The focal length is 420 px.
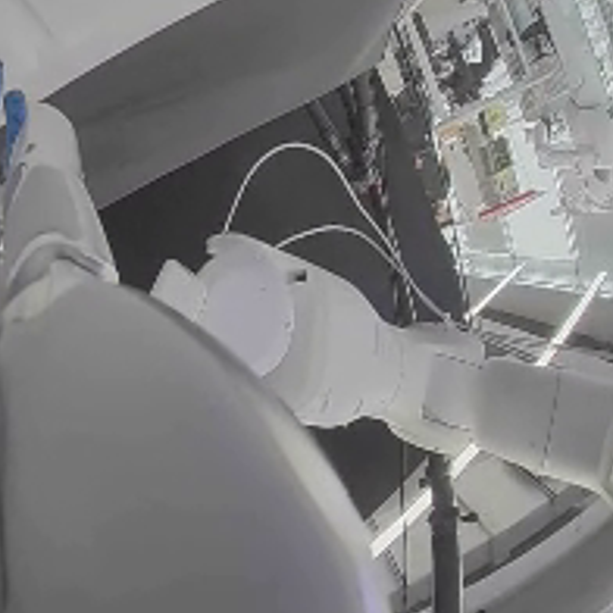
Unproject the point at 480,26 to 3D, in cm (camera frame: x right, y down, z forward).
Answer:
(161.8, -180.0, 333.9)

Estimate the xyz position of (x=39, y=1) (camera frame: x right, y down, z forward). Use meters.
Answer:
(-0.112, -0.115, 0.145)

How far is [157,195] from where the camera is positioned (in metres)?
0.761

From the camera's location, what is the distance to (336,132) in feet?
2.619

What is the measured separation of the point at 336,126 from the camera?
0.806 metres

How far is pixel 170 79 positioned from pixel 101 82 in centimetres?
8.2

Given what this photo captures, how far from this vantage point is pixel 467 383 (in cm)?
48.1

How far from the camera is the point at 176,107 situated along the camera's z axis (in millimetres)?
409

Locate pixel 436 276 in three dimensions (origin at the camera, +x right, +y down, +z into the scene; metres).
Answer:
(0.375, -0.063, 1.235)

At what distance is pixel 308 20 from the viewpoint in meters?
0.373

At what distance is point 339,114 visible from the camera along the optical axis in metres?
0.820

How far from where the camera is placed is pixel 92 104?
0.947ft

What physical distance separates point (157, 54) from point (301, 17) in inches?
5.71

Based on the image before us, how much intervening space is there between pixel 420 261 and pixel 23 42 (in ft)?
3.687

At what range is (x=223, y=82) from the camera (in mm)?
415
